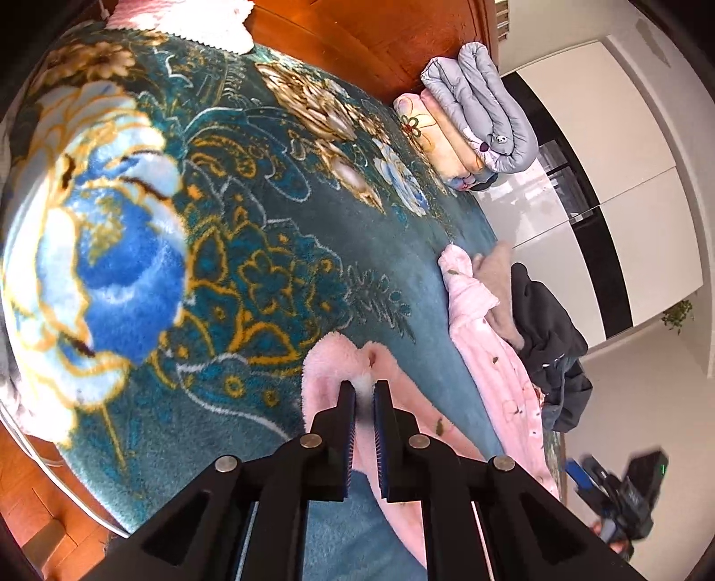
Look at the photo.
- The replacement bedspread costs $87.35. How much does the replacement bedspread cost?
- The replacement bedspread costs $87.35.
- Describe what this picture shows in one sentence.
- A black two-jawed gripper holds a piece of fluffy pink fabric over a bed with a teal floral cover, with more clothes, folded bedding and a white and black cabinet beyond.
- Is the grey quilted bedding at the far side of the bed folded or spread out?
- Folded
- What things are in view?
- Gripper, floral bedspread, pink clothing, dark garment, folded bedding, cabinet, wooden headboard, green plant
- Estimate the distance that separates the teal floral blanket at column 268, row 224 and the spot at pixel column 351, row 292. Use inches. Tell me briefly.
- Somewhere around 3.3 inches.
